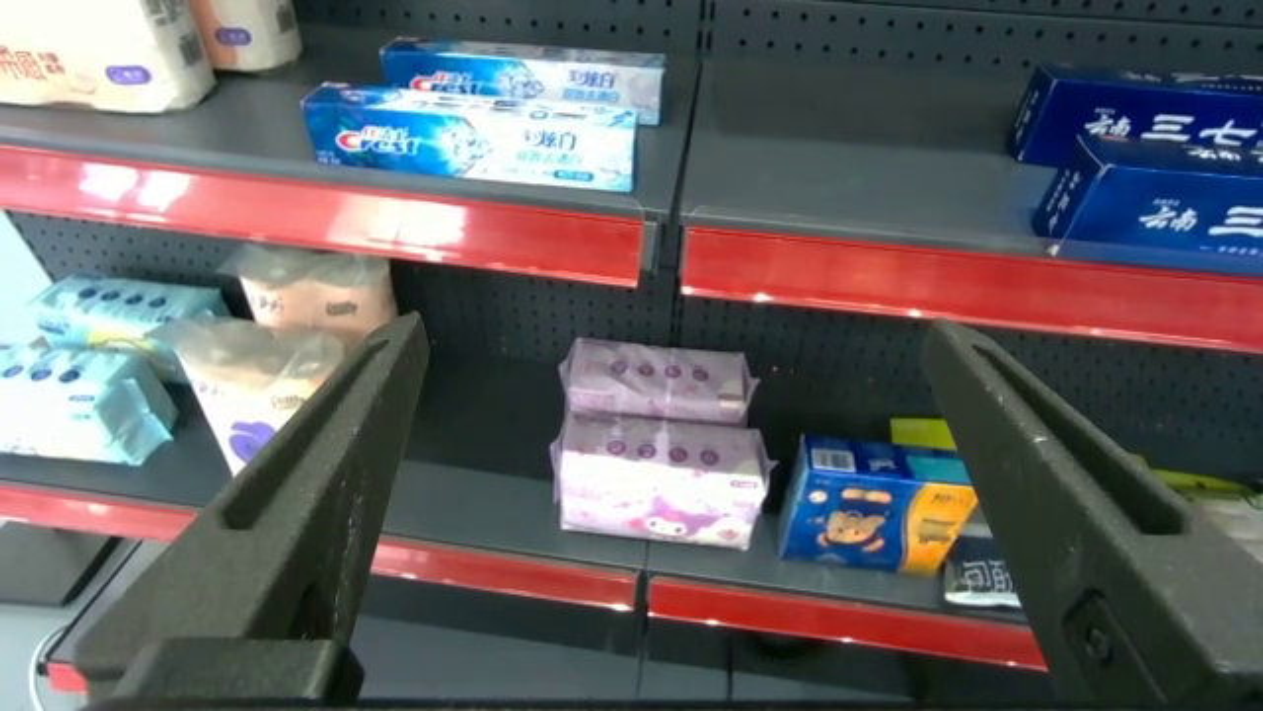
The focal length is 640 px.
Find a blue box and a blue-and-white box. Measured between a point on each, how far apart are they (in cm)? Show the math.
Blue box: at (1198, 109), depth ≈ 40.3 cm
Blue-and-white box: at (431, 66), depth ≈ 44.9 cm
Gap across the image ≈ 50.5 cm
Depth gap = 44.9 - 40.3 = 4.6 cm
Straight-line distance = √(gap across the image² + depth gap²) = √(50.5² + 4.6²) = 50.7 cm
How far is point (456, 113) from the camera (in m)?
0.371
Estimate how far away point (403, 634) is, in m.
0.988
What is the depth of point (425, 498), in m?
0.688
